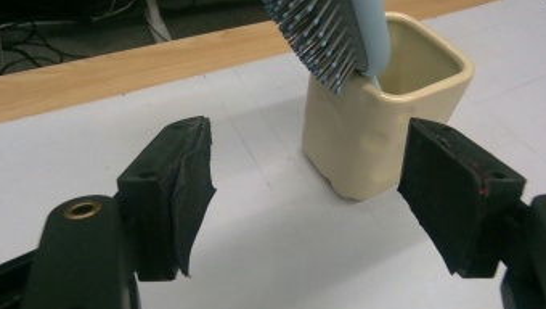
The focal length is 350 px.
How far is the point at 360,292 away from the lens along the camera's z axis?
226mm

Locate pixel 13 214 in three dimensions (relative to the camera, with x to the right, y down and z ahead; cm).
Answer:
(-18.4, 4.3, 25.3)

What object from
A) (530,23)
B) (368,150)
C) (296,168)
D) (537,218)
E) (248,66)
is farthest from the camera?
(530,23)

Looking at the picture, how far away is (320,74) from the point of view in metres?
0.181

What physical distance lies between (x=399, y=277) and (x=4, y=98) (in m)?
0.398

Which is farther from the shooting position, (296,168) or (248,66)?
(248,66)

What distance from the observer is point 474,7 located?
48.3cm

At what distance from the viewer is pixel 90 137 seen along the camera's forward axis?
303mm

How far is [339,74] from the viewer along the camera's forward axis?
6.84 inches

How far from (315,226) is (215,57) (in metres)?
0.249

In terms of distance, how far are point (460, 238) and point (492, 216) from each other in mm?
10

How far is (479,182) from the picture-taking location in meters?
0.075

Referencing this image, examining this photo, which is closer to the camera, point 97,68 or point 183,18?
point 97,68

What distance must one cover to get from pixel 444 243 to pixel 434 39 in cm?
18.4

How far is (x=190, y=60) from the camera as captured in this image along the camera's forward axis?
0.408m

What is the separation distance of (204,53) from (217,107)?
0.114 metres

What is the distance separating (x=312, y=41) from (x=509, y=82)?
0.330m

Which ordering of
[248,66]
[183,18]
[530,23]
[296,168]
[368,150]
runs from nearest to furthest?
[368,150]
[296,168]
[248,66]
[530,23]
[183,18]

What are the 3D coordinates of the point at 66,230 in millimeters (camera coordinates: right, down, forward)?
(-40, 15, 69)

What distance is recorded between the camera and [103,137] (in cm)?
30.4

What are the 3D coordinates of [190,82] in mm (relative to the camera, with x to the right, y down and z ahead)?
(-82, -71, 355)

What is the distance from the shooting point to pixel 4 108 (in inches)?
13.68

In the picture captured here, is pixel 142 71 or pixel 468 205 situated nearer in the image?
pixel 468 205
